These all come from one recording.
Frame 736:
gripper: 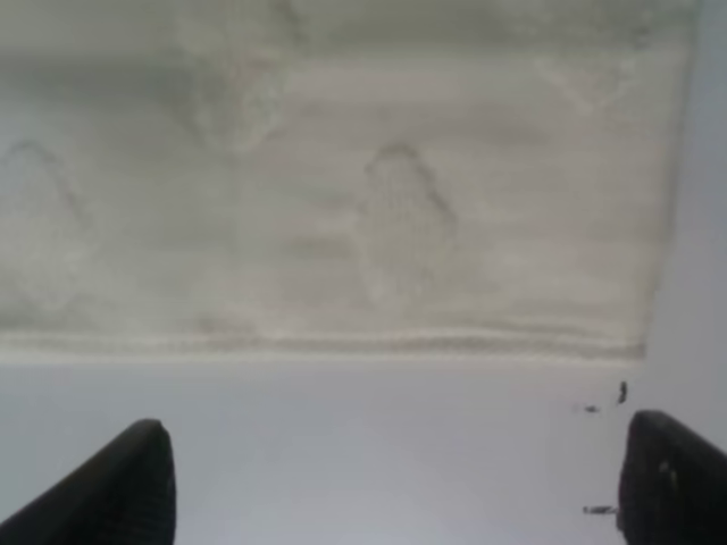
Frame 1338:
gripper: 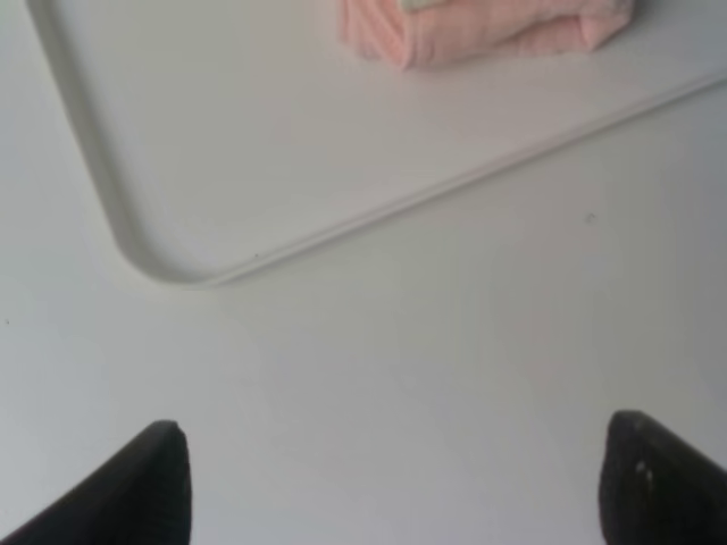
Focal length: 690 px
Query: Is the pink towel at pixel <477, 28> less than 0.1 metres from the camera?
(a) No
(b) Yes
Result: (a)
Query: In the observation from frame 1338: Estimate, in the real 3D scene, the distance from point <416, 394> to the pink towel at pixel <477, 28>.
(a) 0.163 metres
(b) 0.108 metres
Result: (a)
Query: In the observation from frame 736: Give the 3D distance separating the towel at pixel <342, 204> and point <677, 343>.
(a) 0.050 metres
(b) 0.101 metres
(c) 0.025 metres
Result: (b)
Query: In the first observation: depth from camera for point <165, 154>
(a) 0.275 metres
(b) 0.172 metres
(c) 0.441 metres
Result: (b)
